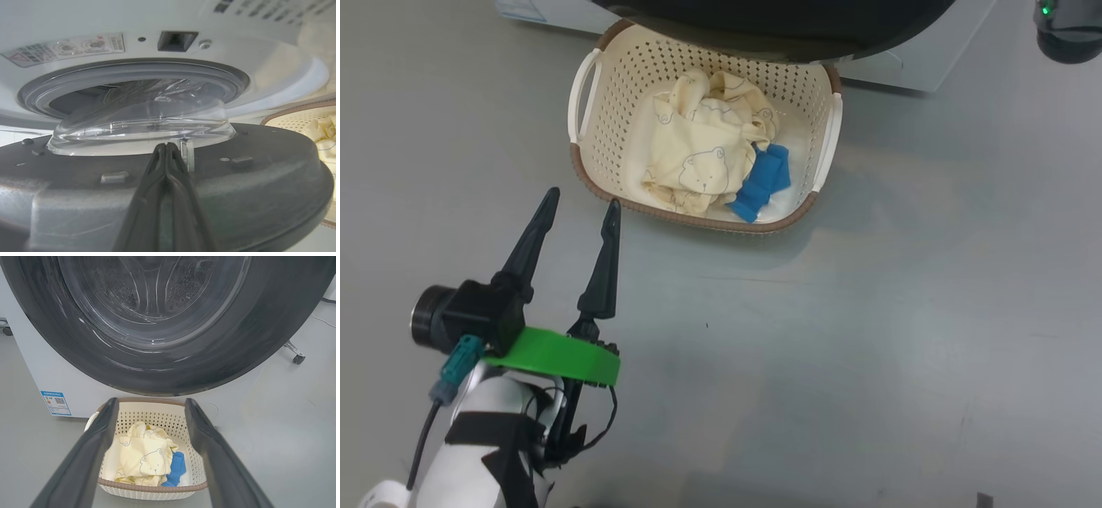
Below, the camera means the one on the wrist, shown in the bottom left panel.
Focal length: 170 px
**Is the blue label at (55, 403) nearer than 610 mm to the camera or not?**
Yes

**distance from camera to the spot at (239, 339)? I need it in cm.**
Approximately 33.6 cm

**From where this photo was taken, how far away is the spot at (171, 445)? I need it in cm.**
Approximately 44.0 cm

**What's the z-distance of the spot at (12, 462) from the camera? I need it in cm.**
Approximately 42.1 cm

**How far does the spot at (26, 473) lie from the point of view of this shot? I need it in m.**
Approximately 0.409 m

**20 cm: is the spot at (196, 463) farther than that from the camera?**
Yes

